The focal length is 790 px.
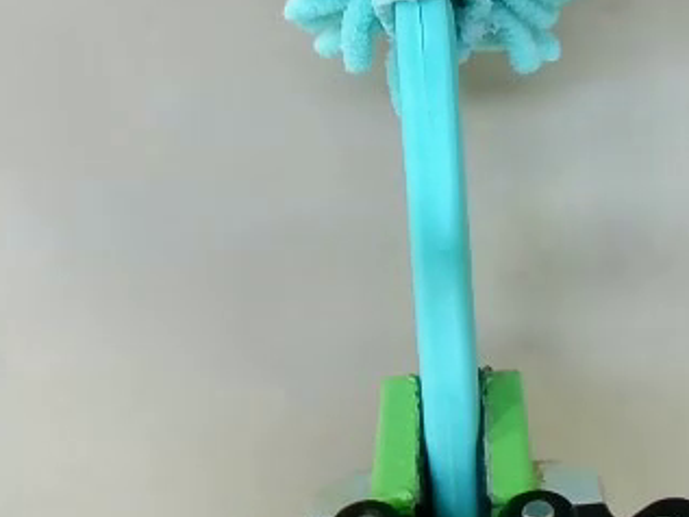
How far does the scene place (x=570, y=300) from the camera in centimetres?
23.4

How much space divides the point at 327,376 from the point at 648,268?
4.26 inches

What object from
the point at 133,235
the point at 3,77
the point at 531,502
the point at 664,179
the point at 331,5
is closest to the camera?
the point at 531,502

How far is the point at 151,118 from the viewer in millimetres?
278

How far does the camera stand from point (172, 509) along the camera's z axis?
0.908ft

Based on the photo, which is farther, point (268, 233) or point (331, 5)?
point (268, 233)

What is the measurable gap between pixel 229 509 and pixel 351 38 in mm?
189

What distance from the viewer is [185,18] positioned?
274 millimetres

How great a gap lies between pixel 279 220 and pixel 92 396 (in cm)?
10.1

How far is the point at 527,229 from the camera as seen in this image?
0.238 m

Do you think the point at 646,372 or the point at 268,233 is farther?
the point at 268,233

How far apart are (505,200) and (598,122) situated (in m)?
0.038

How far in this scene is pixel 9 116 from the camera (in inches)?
11.81

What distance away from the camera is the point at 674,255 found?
0.224 metres

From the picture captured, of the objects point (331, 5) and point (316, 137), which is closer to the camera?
point (331, 5)

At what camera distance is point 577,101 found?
23.2cm

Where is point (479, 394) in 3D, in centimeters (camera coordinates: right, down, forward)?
(2.2, 2.3, 13.0)

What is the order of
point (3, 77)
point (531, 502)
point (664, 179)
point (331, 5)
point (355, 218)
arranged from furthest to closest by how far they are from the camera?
1. point (3, 77)
2. point (355, 218)
3. point (664, 179)
4. point (331, 5)
5. point (531, 502)

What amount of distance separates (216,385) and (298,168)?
0.264 ft

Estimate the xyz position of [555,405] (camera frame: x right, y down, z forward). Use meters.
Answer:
(0.064, 0.046, 0.235)

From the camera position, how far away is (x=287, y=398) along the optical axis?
10.32 inches

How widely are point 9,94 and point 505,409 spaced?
253 millimetres

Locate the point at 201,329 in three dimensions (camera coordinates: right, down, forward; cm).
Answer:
(-5.0, 2.5, 27.2)
